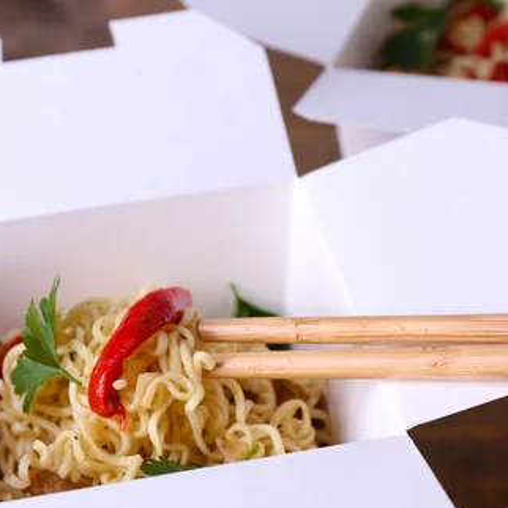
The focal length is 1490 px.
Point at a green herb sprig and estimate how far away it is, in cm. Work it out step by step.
Pixel: (40, 349)
Edges: (29, 410), (56, 278)
Size in pixels = √((56 − 29)² + (410 − 278)²) = 135 px
Physical size ≈ 3.3 cm
Distance = focal length × physical size / size in pixels = 1490 × 3.3 / 135 = 36.4 cm
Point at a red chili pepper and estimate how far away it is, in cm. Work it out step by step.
Pixel: (131, 341)
Edges: (90, 409), (171, 287)
Size in pixels = √((171 − 90)² + (409 − 287)²) = 146 px
Physical size ≈ 3.5 cm
Distance = focal length × physical size / size in pixels = 1490 × 3.5 / 146 = 35.7 cm
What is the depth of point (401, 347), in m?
0.354
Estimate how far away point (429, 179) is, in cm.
38.1
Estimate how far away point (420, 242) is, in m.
0.369
